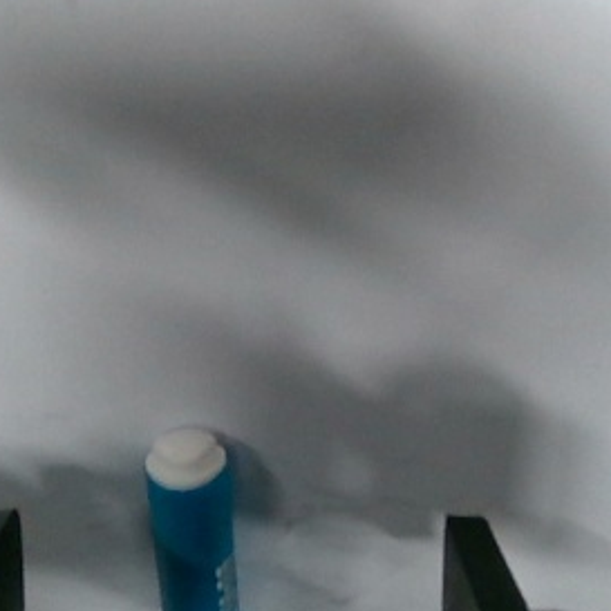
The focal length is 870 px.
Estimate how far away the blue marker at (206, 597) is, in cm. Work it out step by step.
Real size ≈ 1.4 cm
Edge pixels: (162, 601), (235, 596)
Apparent size = √((235 - 162)² + (601 - 596)²) = 73 px
Depth = focal length · real size / apparent size = 870 · 1.4 / 73 = 16.7 cm
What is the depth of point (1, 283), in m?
0.163
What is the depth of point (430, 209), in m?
0.157
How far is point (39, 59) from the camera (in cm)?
15.1
